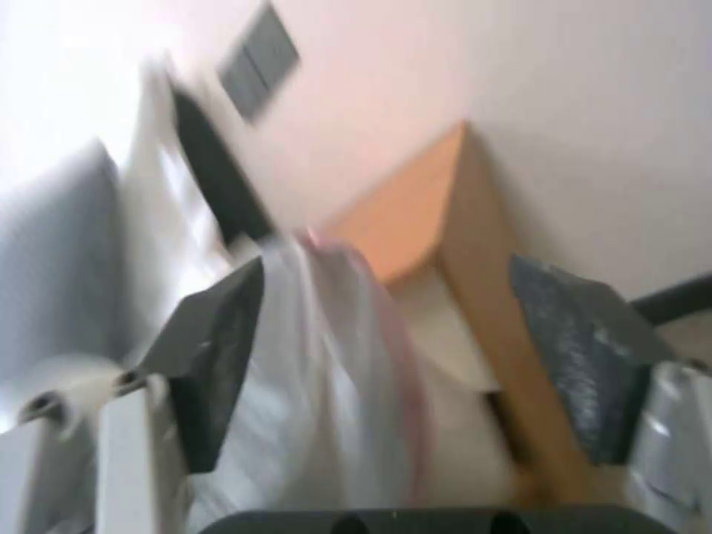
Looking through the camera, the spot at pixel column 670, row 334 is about 65.0 centimeters away.
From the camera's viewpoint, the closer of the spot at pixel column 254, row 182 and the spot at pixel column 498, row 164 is the spot at pixel column 498, row 164.
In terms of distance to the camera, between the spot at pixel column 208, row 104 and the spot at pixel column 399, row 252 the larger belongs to the spot at pixel column 208, row 104.
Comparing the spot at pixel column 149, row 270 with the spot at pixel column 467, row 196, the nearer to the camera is the spot at pixel column 467, row 196.
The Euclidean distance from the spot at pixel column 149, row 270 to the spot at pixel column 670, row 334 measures 98.6 centimeters.
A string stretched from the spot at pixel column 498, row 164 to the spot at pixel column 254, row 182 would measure 53.1 centimeters.
